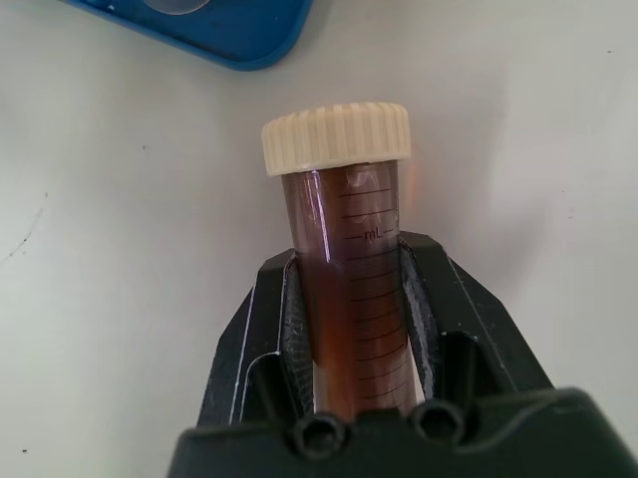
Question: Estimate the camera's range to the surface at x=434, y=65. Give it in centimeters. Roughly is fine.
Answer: Along the camera's viewing axis, the surface at x=434, y=65 is 10 cm out.

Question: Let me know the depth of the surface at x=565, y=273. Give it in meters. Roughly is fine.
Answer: Looking through the camera, the surface at x=565, y=273 is about 0.11 m away.

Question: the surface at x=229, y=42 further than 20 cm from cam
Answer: nope

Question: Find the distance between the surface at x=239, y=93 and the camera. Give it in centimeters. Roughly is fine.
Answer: Measured from the camera, the surface at x=239, y=93 is 11 cm away.

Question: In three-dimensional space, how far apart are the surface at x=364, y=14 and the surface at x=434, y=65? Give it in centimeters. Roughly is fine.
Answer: The vector from the surface at x=364, y=14 to the surface at x=434, y=65 has a length of 2 cm.

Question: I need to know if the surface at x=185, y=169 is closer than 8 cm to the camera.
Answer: nope

